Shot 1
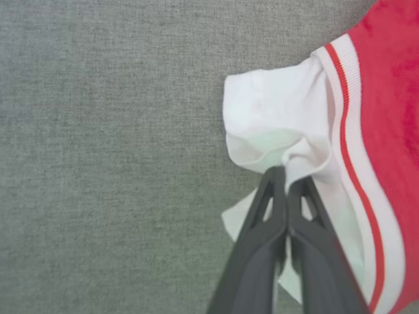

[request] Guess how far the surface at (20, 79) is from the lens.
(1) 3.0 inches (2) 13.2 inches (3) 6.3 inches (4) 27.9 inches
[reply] 3
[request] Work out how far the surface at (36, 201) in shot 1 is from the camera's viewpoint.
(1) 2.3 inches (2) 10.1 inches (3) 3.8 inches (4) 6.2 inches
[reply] 4
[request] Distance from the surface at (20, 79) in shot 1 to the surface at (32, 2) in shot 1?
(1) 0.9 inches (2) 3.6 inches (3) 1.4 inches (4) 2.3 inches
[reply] 3
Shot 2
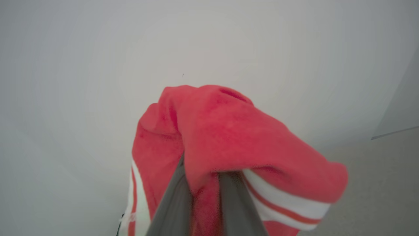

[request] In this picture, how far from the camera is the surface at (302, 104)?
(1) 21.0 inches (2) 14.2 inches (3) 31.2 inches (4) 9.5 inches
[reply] 1
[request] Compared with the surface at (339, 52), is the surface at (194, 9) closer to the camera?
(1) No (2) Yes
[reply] 2
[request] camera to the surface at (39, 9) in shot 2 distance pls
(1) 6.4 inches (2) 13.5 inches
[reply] 2
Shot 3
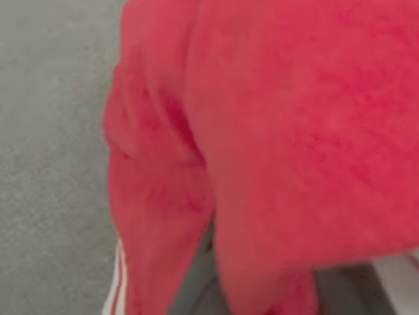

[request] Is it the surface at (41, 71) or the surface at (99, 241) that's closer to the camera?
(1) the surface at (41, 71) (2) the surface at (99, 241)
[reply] 2
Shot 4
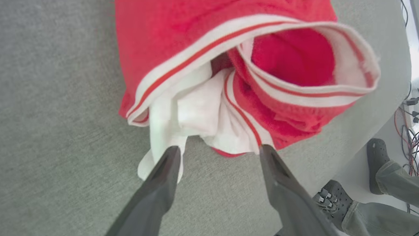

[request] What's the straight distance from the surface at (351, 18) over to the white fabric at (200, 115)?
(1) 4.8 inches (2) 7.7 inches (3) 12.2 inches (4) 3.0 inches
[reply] 3
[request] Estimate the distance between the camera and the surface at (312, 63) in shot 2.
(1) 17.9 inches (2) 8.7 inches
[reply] 1
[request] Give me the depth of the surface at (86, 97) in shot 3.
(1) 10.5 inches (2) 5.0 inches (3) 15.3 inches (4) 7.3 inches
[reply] 1
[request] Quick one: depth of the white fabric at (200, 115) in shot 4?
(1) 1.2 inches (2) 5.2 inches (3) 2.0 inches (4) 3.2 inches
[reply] 2
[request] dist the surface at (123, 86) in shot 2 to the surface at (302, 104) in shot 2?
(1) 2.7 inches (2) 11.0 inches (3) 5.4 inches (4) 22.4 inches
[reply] 4
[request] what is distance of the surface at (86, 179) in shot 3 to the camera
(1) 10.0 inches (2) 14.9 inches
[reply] 1
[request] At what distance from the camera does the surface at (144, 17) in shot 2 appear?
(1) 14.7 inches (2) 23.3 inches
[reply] 1
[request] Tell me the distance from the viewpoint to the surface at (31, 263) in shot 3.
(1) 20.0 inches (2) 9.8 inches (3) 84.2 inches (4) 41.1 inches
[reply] 2
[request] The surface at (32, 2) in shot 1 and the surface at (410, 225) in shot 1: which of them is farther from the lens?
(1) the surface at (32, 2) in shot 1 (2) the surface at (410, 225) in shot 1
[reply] 1
